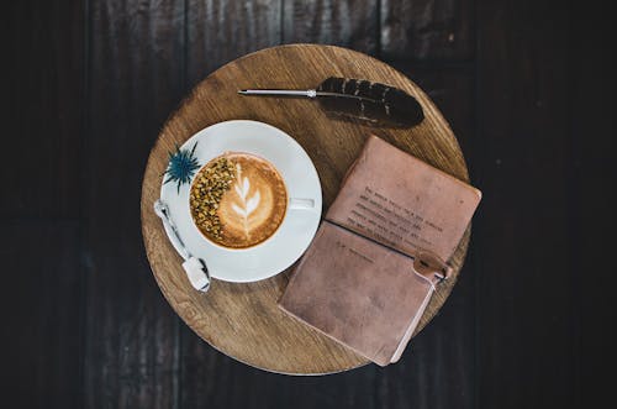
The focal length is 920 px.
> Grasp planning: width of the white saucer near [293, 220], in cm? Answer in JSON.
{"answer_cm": 15.7}
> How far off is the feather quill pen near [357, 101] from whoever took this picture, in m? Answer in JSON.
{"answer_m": 0.905}
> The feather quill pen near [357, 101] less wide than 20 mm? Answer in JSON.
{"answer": false}
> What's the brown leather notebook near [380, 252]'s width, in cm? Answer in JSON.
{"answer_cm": 12.5}
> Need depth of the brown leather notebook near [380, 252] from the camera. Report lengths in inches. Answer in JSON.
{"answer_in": 35.1}
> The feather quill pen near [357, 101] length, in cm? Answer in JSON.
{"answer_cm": 18.3}
